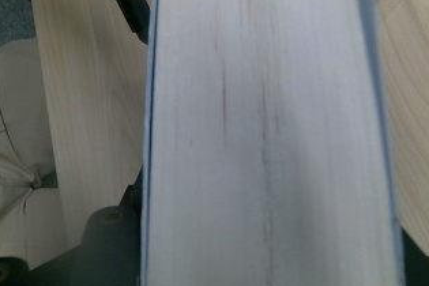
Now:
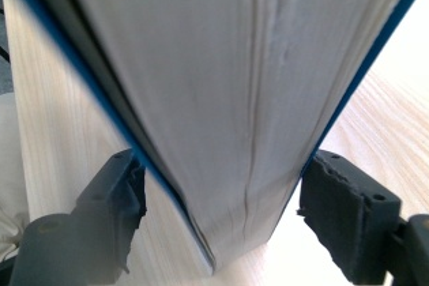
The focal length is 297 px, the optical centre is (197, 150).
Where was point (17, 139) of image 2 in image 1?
[37, 97]
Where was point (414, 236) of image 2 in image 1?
on the gripper
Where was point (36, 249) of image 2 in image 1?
on the gripper
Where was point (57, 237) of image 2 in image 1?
on the gripper
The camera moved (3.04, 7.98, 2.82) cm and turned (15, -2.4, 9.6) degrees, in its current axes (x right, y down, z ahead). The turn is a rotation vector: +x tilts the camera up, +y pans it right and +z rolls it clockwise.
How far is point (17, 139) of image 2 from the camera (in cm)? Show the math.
In image 1: (37, 97)
Lens distortion: small
With the camera's turn undone = (37, 97) rotated by (-15, 2.4, -9.6) degrees = (53, 201)
Disparity in y = 201 - 139 = 62 px
Pixels from centre = 201 - 150 = 51 px
Depth = (focal length · move down - pixels from centre · move ahead) / disparity = (297 · 7.98 - 51 · 2.82) / 62 = (2370.06 - 143.82) / 62 = 2226.24 / 62 = 35.9 cm
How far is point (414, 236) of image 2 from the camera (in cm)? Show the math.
In image 1: it moves with the camera, so can't triangulate
Depth ≈ 6.2 cm
